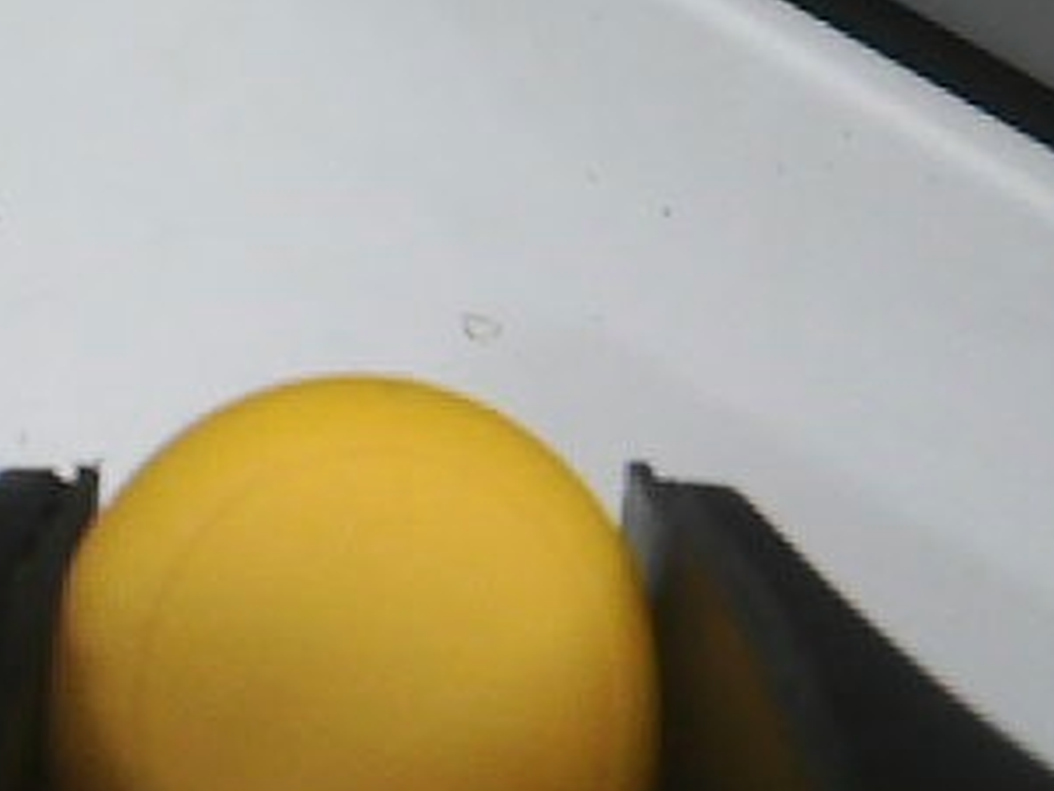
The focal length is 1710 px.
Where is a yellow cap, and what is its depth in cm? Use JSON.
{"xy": [351, 659], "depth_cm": 10.1}
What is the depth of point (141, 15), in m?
0.394
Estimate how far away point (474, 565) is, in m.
0.104
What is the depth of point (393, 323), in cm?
38.3
